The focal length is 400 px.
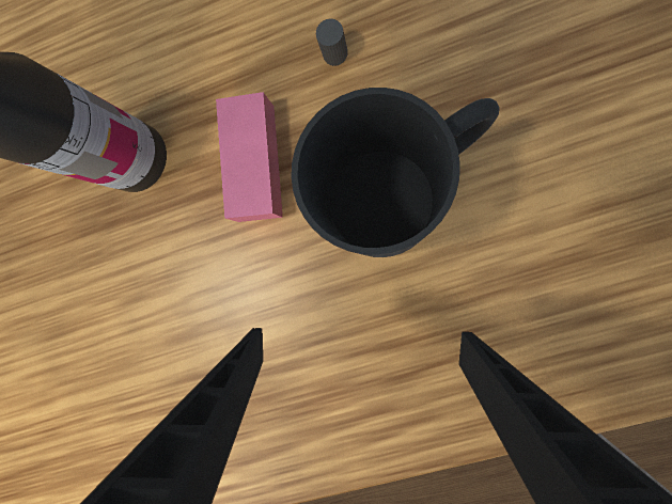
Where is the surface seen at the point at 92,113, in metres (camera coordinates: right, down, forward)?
(-0.138, -0.078, 0.224)

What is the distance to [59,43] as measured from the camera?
312mm

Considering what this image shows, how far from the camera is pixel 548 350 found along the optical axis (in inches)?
10.00

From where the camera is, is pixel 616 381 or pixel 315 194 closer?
pixel 315 194

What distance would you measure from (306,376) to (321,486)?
7.6 cm

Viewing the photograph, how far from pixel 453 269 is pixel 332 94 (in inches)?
5.80

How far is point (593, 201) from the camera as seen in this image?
0.253 meters

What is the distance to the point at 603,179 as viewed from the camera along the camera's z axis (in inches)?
9.93

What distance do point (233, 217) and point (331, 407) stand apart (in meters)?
0.146

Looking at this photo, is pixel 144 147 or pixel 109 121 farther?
pixel 144 147

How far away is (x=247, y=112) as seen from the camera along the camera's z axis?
0.263 meters

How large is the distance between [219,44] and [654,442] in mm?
1339

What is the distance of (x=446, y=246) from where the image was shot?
265 millimetres

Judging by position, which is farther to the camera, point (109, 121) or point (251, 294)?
point (251, 294)

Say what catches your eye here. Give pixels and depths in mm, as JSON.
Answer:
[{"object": "bottle", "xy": [69, 128], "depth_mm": 210}, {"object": "mug", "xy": [383, 168], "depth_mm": 269}, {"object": "block", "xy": [249, 158], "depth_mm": 262}, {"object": "cap", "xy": [331, 42], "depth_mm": 253}]

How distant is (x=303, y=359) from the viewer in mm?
277

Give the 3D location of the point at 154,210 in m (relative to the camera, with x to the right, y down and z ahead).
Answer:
(-0.136, -0.031, 0.297)

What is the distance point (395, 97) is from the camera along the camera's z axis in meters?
0.178
